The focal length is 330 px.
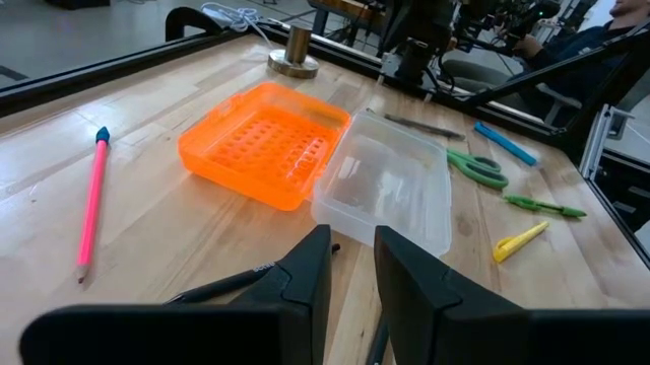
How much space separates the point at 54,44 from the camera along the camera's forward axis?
2.175 m

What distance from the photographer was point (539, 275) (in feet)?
1.138

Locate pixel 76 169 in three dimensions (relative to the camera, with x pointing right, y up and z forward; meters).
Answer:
(-0.219, 0.014, 0.284)

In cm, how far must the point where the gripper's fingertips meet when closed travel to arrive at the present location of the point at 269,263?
17.2

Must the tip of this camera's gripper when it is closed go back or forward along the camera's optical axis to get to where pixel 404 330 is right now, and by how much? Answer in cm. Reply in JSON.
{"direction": "back", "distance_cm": 2.8}

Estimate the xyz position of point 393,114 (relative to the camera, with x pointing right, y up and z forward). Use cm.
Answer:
(11.8, 12.8, 58.8)

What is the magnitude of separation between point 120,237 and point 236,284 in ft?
0.314

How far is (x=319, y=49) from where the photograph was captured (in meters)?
0.724

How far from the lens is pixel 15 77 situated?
5.818 feet

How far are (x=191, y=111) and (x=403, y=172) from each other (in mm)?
283

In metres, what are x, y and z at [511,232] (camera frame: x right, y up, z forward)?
(0.222, -0.057, 0.395)

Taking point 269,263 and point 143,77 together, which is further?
point 143,77

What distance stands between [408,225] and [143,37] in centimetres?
307.5

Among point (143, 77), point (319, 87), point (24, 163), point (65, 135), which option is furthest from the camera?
point (319, 87)

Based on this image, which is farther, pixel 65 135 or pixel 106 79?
pixel 106 79

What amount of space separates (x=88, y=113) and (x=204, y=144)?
0.132 m

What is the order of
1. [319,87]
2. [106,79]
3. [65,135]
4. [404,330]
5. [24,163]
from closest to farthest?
1. [404,330]
2. [24,163]
3. [65,135]
4. [106,79]
5. [319,87]

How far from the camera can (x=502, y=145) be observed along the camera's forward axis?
2.005 feet

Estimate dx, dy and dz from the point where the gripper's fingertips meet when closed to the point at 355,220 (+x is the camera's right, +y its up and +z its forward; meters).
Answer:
(0.014, -0.011, 0.170)

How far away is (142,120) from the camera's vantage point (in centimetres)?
36.7

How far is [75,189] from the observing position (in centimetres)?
26.7

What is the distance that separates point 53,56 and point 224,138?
2.438 meters

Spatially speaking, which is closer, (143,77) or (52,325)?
(52,325)

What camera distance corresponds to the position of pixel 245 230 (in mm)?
284

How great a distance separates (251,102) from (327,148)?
118 mm

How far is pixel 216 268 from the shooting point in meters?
0.248

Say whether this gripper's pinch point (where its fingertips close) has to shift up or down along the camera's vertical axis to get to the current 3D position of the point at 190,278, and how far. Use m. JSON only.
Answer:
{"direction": "down", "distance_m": 0.048}
